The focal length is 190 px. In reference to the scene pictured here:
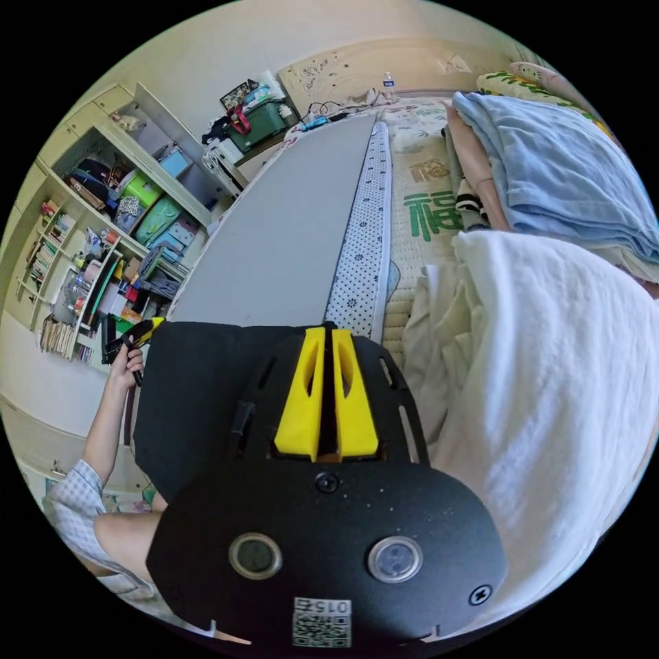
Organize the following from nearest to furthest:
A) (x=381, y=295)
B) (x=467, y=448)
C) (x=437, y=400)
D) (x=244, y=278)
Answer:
1. (x=467, y=448)
2. (x=437, y=400)
3. (x=381, y=295)
4. (x=244, y=278)

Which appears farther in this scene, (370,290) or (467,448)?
(370,290)

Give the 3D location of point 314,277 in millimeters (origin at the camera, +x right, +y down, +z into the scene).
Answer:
(-29, -100, 320)

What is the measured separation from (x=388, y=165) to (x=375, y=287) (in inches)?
15.81

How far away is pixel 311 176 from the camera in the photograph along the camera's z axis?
19.77 inches

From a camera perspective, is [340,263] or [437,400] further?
[340,263]

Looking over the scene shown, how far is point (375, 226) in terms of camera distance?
314mm

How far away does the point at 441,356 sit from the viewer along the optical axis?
0.603ft

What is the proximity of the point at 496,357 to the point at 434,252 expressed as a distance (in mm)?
221

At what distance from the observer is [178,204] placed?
169.4cm

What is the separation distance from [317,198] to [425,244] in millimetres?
318

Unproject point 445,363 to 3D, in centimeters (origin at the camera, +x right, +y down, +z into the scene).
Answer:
(11.6, 2.7, 17.6)

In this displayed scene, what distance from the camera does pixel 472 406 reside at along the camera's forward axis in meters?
0.111

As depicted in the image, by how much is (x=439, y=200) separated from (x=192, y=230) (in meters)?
3.103

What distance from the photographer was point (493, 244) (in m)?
0.107

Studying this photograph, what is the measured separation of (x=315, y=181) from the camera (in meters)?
0.474

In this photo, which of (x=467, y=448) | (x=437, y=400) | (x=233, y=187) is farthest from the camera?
(x=233, y=187)

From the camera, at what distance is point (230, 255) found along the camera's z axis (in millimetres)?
486

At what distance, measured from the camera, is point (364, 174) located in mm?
394

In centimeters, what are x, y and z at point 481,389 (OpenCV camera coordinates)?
(10.2, 3.6, 10.5)

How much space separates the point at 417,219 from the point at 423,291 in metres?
0.176

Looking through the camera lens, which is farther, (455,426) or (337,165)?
(337,165)

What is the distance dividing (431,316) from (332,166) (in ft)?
1.977
